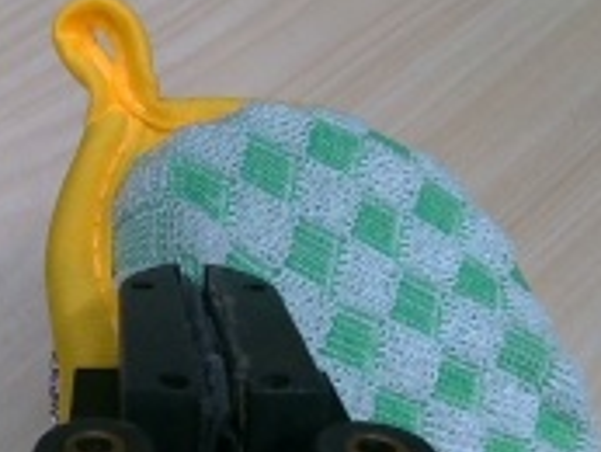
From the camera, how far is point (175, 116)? 16.0 centimeters
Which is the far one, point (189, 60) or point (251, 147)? Point (189, 60)
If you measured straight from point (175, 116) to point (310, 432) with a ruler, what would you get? 9.5 centimeters
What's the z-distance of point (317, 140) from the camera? 15.8 centimeters
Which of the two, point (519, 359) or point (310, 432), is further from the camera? Point (519, 359)
